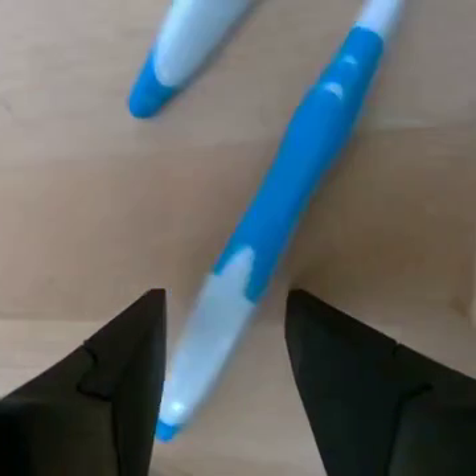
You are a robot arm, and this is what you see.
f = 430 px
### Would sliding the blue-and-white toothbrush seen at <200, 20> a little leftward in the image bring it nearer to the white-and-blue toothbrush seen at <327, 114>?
No.

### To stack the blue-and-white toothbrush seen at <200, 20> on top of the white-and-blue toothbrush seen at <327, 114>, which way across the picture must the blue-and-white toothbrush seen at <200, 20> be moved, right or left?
Right.

